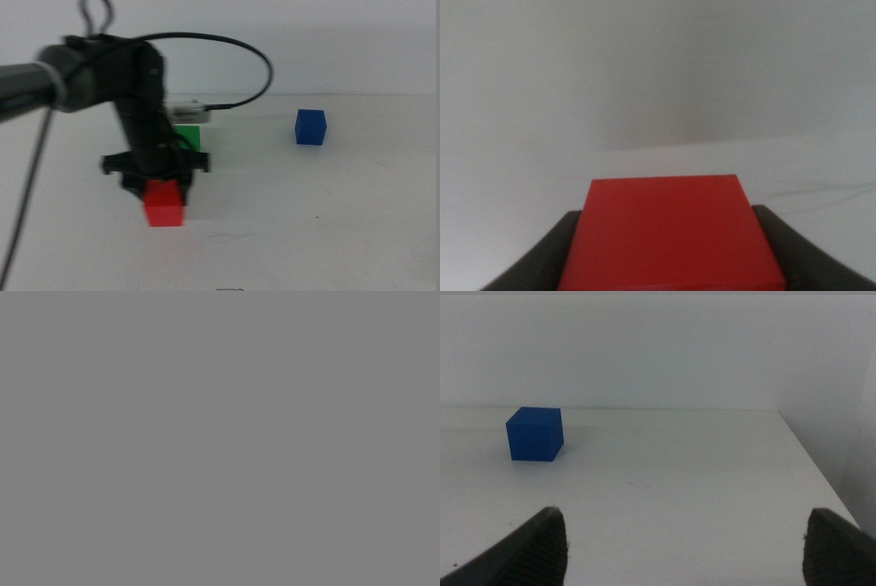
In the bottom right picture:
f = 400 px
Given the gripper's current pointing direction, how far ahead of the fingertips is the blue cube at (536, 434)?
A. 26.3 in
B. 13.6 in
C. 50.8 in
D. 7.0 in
B
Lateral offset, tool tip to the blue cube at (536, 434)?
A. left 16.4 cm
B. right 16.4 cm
A
